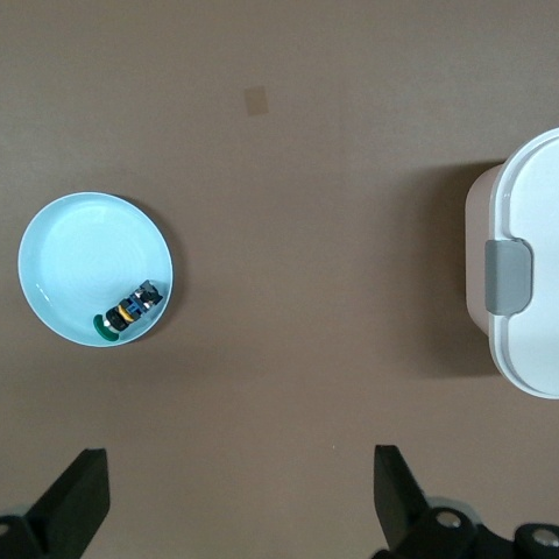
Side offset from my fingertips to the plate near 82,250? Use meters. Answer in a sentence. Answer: The TCP must translate sideways to align with the plate near 82,250, by 0.220 meters to the left.
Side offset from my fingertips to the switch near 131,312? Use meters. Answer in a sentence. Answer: The TCP must translate sideways to align with the switch near 131,312, by 0.152 meters to the left.
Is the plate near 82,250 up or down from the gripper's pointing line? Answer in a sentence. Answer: In the gripper's frame, the vertical direction toward the plate near 82,250 is up.
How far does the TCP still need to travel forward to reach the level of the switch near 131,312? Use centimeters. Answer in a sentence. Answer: Measured along the approach axis, the fingertips are short of the switch near 131,312 by 35.1 centimeters.
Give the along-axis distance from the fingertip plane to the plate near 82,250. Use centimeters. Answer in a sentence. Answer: Moving straight along its axis, the tool tip reaches the level of the plate near 82,250 after 38.5 centimeters.
